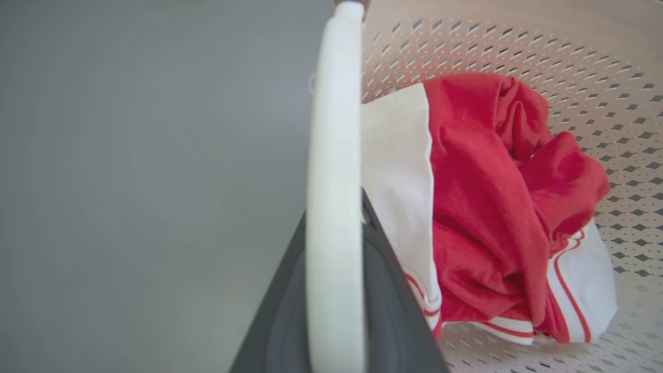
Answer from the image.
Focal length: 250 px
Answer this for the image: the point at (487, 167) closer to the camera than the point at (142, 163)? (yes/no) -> Yes.
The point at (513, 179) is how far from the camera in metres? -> Approximately 0.119 metres.
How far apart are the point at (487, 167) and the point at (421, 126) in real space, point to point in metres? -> About 0.037 metres.
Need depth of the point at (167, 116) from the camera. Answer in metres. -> Maybe 0.387 metres.
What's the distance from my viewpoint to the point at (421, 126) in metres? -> That's 0.123 metres.
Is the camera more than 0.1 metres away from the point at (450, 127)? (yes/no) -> Yes.
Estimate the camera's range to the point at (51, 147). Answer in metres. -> It's about 0.344 metres away.
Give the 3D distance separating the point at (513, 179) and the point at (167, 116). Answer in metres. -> About 0.444 metres, straight-line.
